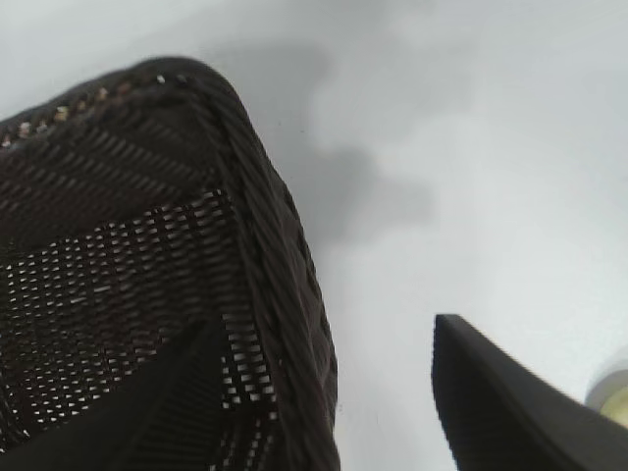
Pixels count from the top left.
How far from the camera would you say the surface at (574, 202) is?
11.5 inches
From where the camera sits, does the surface at (166, 27) lie nearer than the surface at (549, 31)? (yes/no)
no
Is the surface at (518, 113) farther from the camera than the surface at (175, 41), or is it the other way around?
the surface at (175, 41)
Range to the surface at (411, 63)?
12.8 inches
The surface at (551, 377) — depth?
11.2 inches
